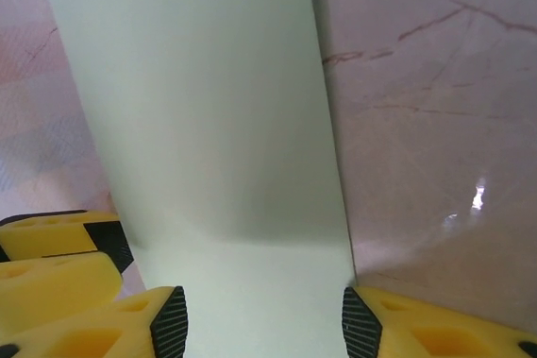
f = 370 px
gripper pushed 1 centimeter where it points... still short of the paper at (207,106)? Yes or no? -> yes
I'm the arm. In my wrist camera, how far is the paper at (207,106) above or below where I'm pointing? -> In the gripper frame, the vertical correction needed to align with the paper at (207,106) is 4.3 centimeters up.
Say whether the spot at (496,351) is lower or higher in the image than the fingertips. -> In the image, the spot at (496,351) appears lower than the fingertips.
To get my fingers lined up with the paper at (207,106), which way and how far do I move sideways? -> The side offset from the fingertips to the paper at (207,106) works out to 1.5 centimeters left.
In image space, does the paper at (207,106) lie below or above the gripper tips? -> In the picture, the paper at (207,106) is above the gripper tips.
